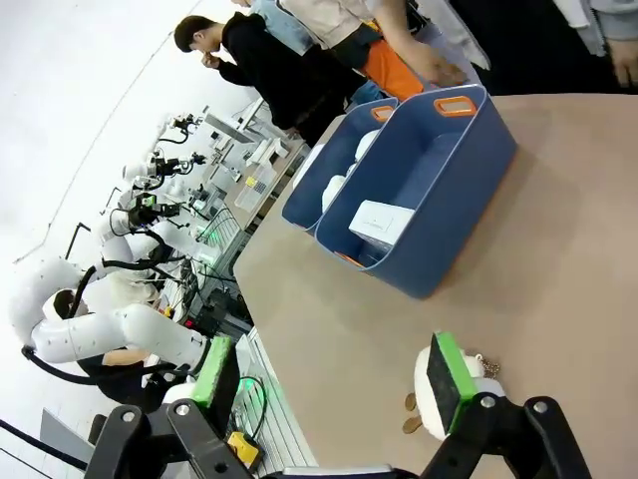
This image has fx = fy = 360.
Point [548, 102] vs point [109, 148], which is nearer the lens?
point [548, 102]
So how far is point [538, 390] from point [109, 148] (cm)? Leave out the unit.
512.5
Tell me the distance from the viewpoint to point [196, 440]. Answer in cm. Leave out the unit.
8.4
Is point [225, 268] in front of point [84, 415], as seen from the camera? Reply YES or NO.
YES
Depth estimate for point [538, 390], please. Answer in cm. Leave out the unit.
25.2
